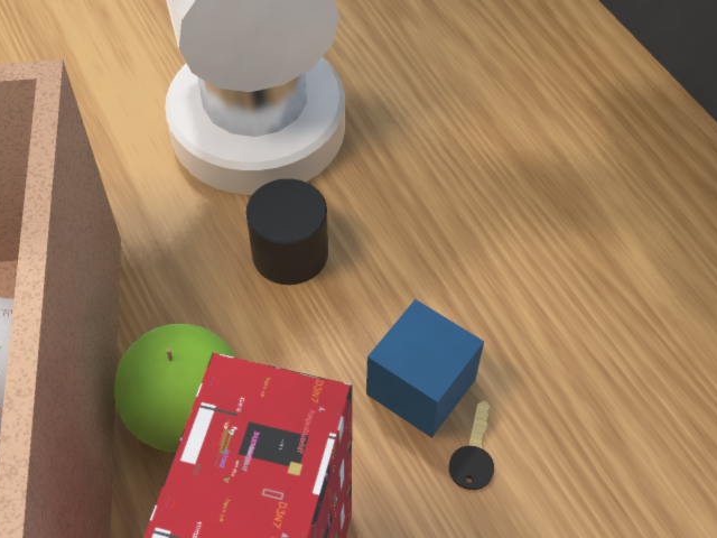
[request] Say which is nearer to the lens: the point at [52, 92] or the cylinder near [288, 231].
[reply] The point at [52, 92]
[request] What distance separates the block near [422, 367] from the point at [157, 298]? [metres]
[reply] 0.19 metres
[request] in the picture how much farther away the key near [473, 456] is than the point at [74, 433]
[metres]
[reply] 0.09 metres
